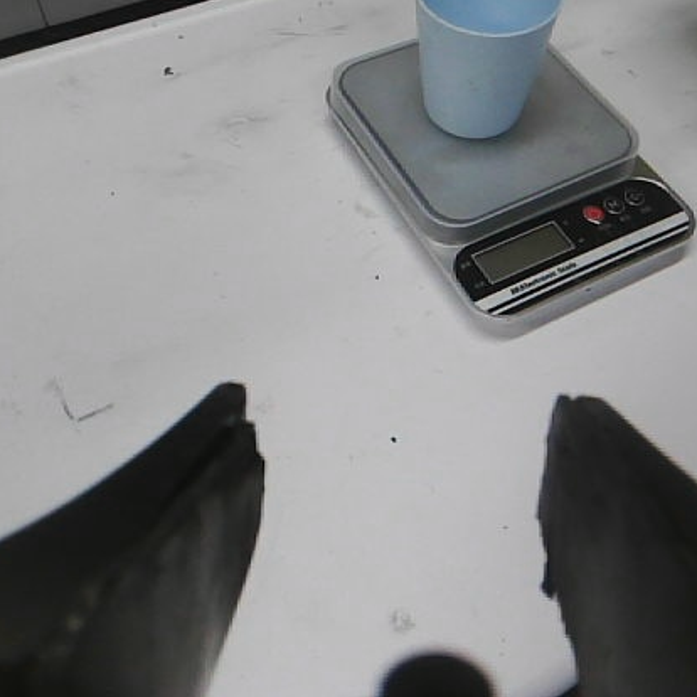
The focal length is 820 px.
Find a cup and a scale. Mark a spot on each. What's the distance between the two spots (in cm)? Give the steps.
Cup: pixel (489, 0), depth ≈ 45.5 cm
Scale: pixel (541, 218), depth ≈ 45.6 cm
Gap across the image ≈ 12.3 cm
Depth gap = 45.6 - 45.5 = 0.1 cm
Total distance = sqrt(gap across the image^2 + depth gap^2) = sqrt(12.3^2 + 0.1^2) = 12.3 cm
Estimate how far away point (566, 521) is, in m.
0.113
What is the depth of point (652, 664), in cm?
8.5
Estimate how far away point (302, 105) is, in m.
0.535
